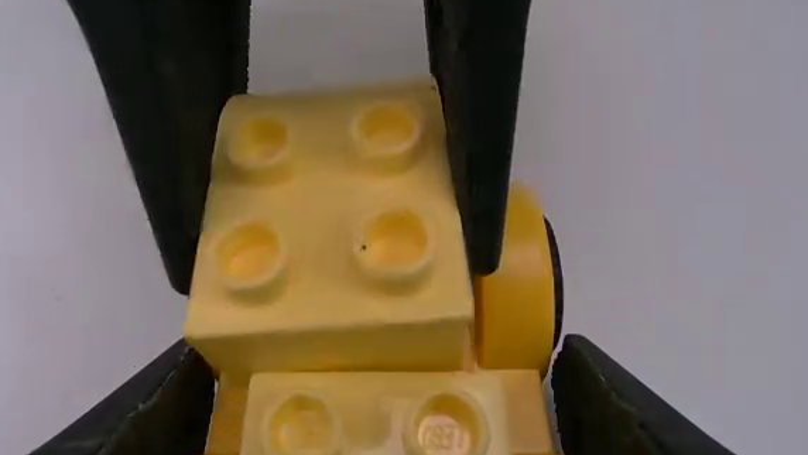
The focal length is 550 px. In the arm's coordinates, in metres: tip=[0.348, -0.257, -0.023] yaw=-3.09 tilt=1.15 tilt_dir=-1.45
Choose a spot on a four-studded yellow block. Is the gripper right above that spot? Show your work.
Four-studded yellow block: pixel (328, 208)
Where the gripper would land: (376, 369)
Gap right in the image ≈ 0.000 m
Gap up in the image ≈ 0.010 m
Image right, in the arm's axes = (cos(yaw), sin(yaw)) = (cos(-3.09), sin(-3.09)) = (-0.999, -0.052)
Image up, in the arm's axes = (-sin(yaw), cos(yaw)) = (0.052, -0.999)
Move = gap right × image right + gap up × image up = 0.000 × (-0.999, -0.052) + 0.010 × (0.052, -0.999) = (0.001, -0.010) m
New position = tip + move = (0.348, -0.257) + (0.001, -0.010) = (0.349, -0.267) m
Distance to move = √(0.001² + (-0.010)²) = 0.010 m
Lined up (within 0.02 m)? 0.010 < 0.02, so yes
